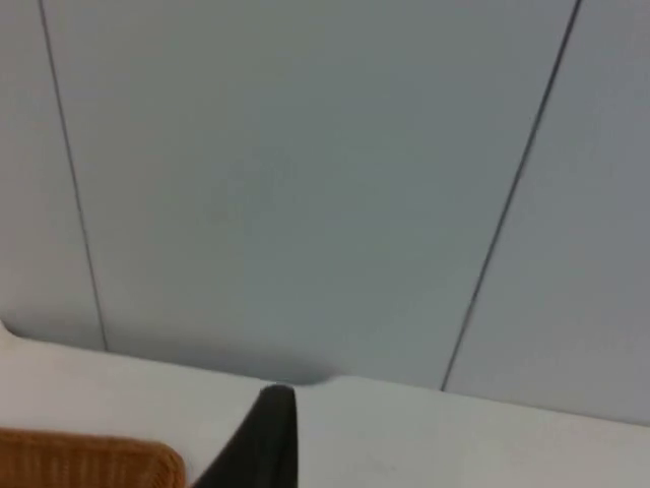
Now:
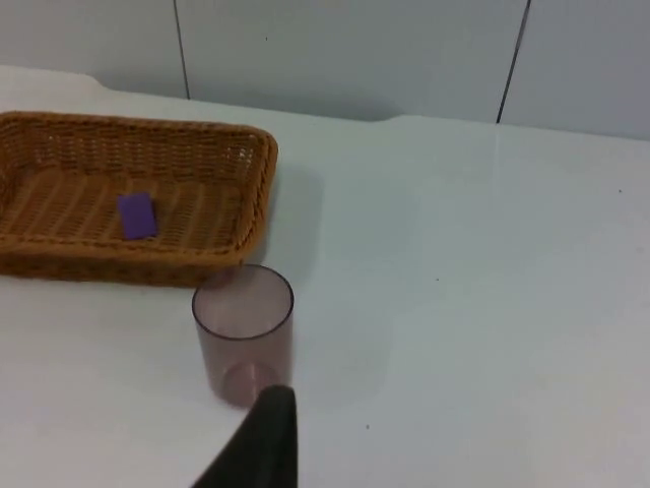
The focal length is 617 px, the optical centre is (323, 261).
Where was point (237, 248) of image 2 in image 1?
out of view
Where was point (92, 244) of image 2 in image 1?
out of view
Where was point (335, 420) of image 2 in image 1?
out of view
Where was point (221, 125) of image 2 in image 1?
[128, 445]
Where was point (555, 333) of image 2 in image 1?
out of view
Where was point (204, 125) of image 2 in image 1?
[104, 443]
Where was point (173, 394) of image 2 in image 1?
out of view
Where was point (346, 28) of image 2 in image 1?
[280, 303]
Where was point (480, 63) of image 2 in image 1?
[422, 344]
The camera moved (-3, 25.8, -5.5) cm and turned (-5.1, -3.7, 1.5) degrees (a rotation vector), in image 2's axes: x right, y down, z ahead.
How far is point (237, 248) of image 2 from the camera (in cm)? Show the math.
In image 1: out of view, so can't triangulate
Depth by eye ≈ 52.2 cm
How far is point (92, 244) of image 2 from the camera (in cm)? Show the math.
In image 1: out of view, so can't triangulate
Depth by eye ≈ 52.2 cm
